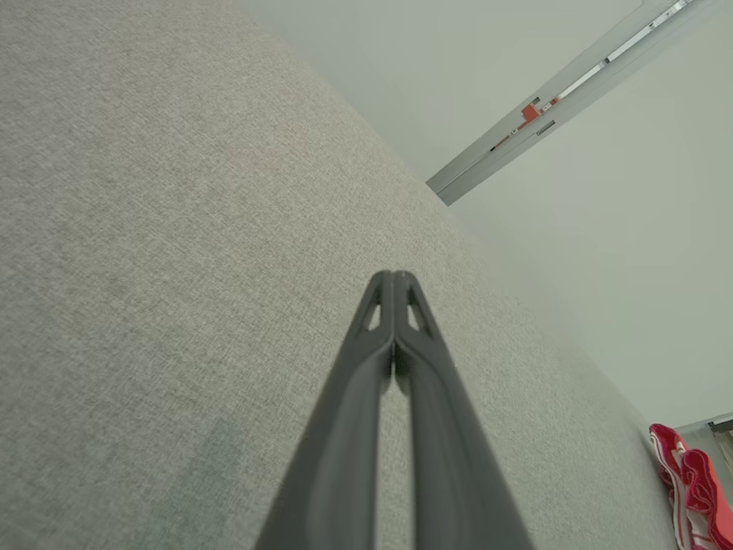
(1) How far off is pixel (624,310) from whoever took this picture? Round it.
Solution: 82 cm.
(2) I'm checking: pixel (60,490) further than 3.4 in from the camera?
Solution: Yes.
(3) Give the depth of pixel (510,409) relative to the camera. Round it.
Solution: 29 cm.
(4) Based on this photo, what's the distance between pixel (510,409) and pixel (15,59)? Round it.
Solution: 37 cm.
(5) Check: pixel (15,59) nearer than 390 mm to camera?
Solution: Yes.
